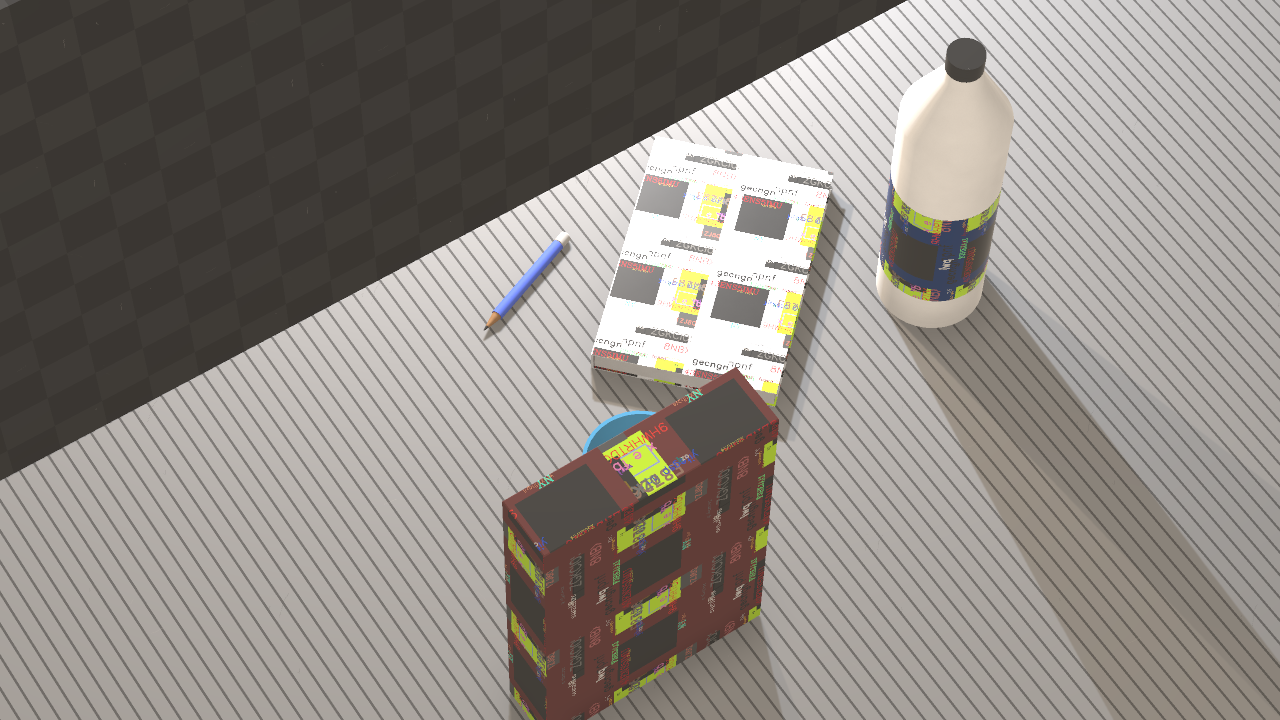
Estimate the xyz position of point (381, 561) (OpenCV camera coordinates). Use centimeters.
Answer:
(-20.2, 15.7, 258.4)

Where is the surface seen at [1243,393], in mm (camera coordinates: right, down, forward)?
(488, 27, 2678)

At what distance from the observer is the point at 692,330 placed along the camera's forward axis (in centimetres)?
267.7

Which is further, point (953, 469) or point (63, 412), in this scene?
point (63, 412)

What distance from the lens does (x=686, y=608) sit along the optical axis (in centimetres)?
246.8

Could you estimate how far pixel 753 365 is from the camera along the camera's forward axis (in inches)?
104.74

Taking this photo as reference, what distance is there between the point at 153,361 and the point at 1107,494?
102.4 cm

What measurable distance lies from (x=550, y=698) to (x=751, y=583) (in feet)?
0.598

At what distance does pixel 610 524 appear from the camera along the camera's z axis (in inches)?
89.68

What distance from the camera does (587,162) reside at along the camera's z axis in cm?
339.5

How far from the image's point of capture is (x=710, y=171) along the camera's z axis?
276.1cm

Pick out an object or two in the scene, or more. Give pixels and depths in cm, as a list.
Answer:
- pen [528, 278]: 271.5 cm
- bottle [944, 190]: 254.1 cm

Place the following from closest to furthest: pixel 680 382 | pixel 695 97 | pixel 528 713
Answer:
pixel 528 713, pixel 680 382, pixel 695 97

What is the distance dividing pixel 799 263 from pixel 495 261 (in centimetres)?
25.1

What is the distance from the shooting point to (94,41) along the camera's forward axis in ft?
9.109

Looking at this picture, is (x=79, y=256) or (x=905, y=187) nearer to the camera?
(x=905, y=187)

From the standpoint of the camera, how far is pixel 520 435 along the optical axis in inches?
104.20

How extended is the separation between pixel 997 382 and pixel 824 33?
34.74 inches
